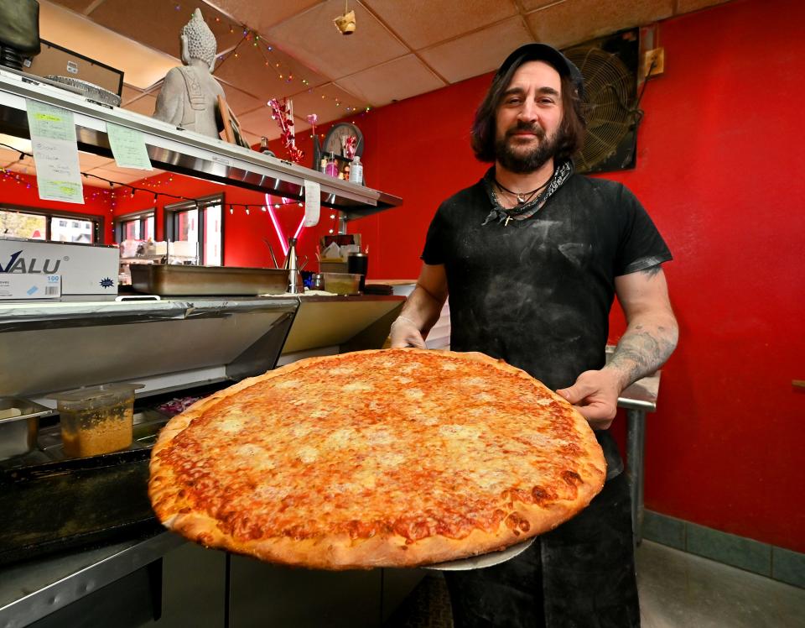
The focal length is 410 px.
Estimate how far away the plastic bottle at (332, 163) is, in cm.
240.4
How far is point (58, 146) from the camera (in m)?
1.08
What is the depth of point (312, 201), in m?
1.97
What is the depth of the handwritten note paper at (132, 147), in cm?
127.5
